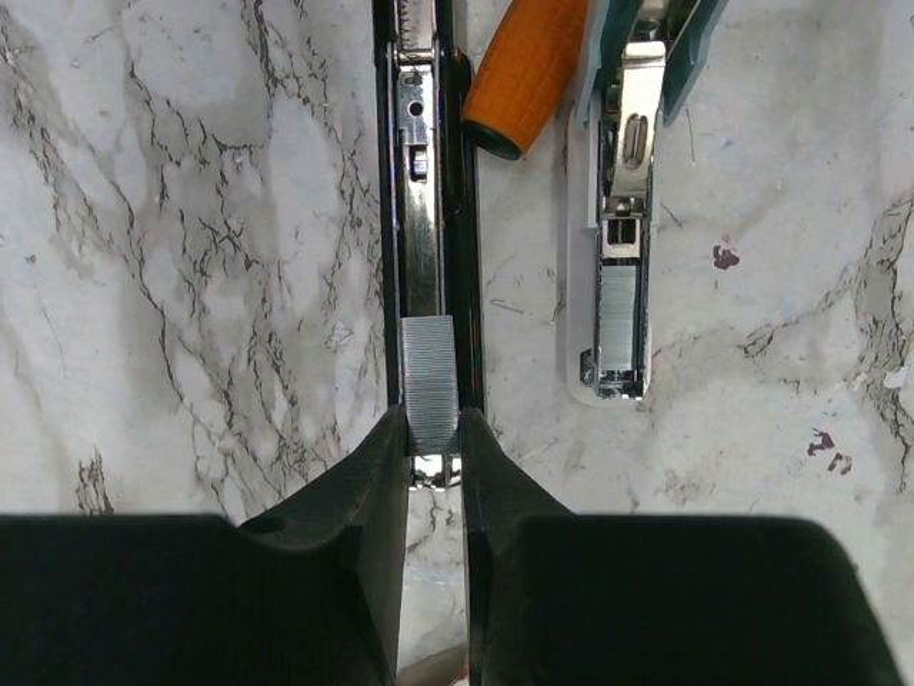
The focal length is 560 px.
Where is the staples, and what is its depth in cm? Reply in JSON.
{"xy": [429, 375], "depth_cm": 13.5}
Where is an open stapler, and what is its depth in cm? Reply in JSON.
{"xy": [424, 215], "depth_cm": 17.4}
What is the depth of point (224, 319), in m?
0.213
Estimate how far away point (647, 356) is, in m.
0.187
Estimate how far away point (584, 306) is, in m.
0.185
